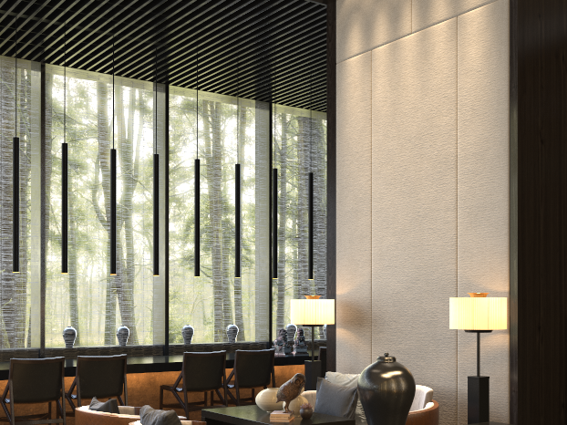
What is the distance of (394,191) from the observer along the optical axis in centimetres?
649

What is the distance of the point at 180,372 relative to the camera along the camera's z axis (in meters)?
7.63

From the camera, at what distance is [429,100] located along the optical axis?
6.23 meters

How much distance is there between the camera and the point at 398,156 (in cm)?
648

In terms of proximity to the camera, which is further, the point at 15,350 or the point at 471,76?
the point at 15,350

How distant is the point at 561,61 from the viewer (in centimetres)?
580

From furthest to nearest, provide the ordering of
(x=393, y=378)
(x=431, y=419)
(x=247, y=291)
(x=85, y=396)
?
(x=247, y=291) > (x=85, y=396) > (x=431, y=419) > (x=393, y=378)

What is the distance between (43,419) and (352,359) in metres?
2.75

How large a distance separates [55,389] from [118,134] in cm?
1736

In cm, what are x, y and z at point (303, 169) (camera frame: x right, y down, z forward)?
(66, -142, 2727)

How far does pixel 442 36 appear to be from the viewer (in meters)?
6.18

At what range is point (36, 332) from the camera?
8.95m

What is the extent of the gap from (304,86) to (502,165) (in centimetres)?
477

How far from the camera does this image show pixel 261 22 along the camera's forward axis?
26.0ft

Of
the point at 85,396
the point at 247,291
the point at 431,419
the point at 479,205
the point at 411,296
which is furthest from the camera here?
the point at 247,291

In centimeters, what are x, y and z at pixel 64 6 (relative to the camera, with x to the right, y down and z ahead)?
(-198, -184, 760)

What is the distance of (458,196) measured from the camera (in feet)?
19.4

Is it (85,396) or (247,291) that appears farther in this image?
(247,291)

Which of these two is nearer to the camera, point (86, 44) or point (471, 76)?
point (471, 76)

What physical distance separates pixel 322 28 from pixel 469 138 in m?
2.66

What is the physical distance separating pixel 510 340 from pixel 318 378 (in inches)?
61.4

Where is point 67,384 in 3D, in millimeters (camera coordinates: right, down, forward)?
(-2086, 1659, 7725)

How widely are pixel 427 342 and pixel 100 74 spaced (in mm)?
5416
